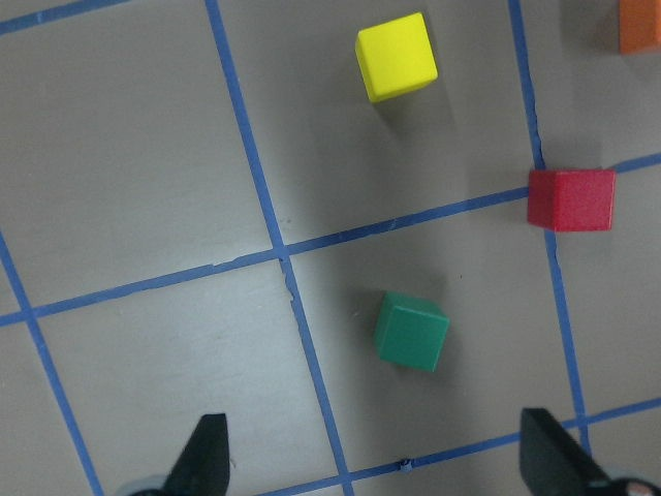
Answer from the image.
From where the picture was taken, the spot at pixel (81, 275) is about 0.43m away.
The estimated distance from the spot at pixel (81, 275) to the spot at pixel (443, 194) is 0.33m.
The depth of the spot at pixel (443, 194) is 0.43m.
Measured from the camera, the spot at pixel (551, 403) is 0.47m away.
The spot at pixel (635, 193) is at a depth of 0.43m.
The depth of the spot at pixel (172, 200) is 0.42m.
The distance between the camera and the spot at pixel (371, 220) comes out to 0.43m.
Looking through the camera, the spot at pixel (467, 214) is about 0.43m away.
